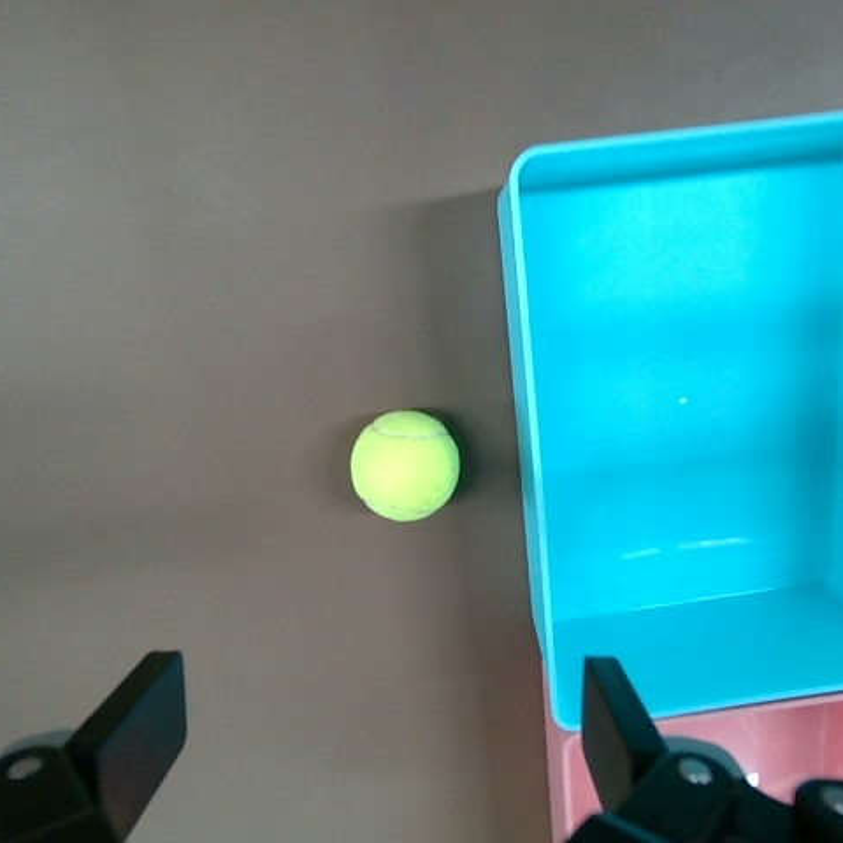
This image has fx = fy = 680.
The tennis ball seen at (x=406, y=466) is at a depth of 388 mm.
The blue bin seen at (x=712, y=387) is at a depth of 447 mm.
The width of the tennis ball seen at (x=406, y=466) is 65 mm.
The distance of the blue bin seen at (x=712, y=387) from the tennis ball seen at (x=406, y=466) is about 213 mm.
